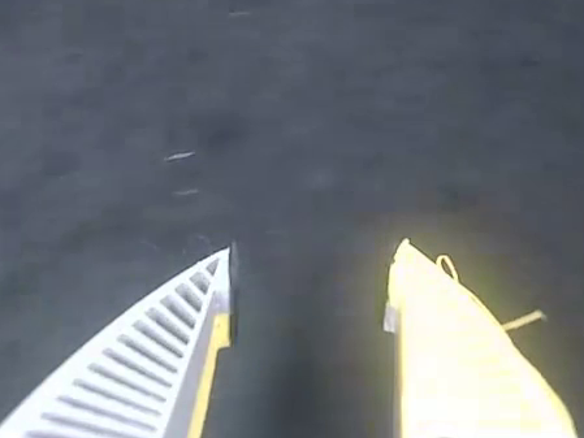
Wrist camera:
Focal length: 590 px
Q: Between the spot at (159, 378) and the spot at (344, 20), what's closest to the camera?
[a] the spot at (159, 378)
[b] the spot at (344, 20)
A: [a] the spot at (159, 378)
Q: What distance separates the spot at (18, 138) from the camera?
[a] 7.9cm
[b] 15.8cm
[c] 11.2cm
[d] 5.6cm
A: [b] 15.8cm
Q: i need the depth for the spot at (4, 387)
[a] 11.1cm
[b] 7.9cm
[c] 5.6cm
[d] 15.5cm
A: [d] 15.5cm
